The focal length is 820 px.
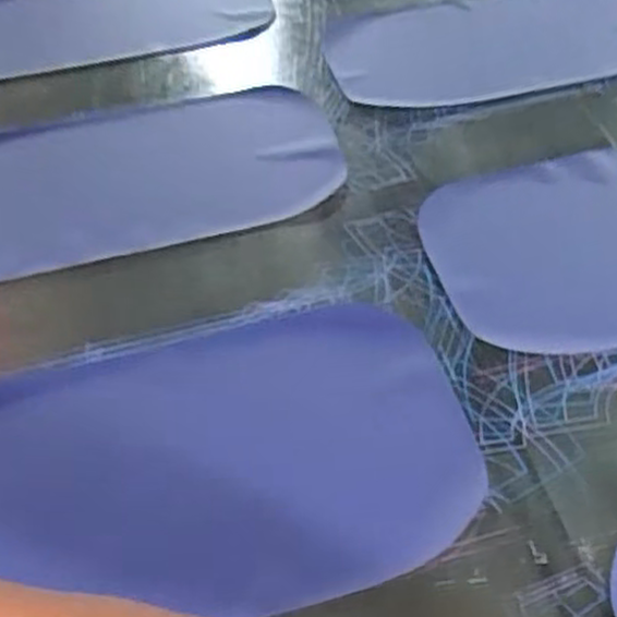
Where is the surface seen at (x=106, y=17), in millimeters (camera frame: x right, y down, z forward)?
(-284, -412, 1348)

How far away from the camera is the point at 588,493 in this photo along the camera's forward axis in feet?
2.061

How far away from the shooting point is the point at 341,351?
771 millimetres

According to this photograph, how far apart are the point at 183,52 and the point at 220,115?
159 mm

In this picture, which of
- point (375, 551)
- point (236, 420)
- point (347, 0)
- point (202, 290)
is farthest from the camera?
point (347, 0)

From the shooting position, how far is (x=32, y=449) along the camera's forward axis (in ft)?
2.455

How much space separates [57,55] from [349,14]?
0.437 m

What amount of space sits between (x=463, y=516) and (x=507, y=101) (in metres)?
0.665

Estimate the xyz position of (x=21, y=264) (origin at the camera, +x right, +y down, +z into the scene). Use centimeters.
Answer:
(-29.2, -3.9, 92.4)

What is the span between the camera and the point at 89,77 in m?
1.244

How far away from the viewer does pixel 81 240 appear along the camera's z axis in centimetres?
97.2

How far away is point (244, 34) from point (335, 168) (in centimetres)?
38.6

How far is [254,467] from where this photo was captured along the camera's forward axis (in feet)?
2.335

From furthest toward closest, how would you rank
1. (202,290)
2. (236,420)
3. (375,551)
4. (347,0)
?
(347,0), (202,290), (236,420), (375,551)

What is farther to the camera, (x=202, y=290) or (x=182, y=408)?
(x=202, y=290)

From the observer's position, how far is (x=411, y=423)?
0.699 m

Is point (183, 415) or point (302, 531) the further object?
point (183, 415)

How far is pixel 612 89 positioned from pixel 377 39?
34.9 cm

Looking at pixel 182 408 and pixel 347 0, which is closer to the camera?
pixel 182 408

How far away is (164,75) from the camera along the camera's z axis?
1.223m

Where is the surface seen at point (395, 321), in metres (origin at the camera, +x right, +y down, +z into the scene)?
(0.084, 0.013, 0.787)

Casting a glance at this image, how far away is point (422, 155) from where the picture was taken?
1.063 m

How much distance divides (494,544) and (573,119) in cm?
67.3
